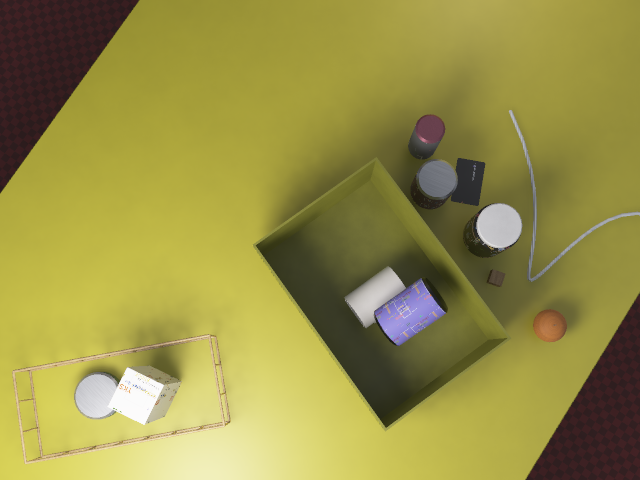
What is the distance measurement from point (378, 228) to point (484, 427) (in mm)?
415

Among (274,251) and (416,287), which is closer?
(416,287)

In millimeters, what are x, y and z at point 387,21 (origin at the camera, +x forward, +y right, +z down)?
(1672, 132, -428)

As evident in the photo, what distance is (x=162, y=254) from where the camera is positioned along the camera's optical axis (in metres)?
1.61

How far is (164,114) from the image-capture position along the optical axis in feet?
5.41

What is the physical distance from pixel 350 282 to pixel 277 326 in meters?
0.16

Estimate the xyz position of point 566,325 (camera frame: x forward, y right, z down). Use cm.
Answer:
(155.1, 44.7, 15.5)

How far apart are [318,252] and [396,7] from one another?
0.51m

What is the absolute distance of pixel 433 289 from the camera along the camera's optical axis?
57.56 inches

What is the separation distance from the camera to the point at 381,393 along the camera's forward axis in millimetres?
1574

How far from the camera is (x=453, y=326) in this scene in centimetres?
159.0

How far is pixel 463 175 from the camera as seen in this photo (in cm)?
163.0

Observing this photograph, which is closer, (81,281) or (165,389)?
(165,389)

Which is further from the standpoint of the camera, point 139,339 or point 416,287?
point 139,339

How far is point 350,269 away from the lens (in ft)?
5.26

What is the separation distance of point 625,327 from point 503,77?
1.07 metres

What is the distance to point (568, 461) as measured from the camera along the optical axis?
7.752 feet
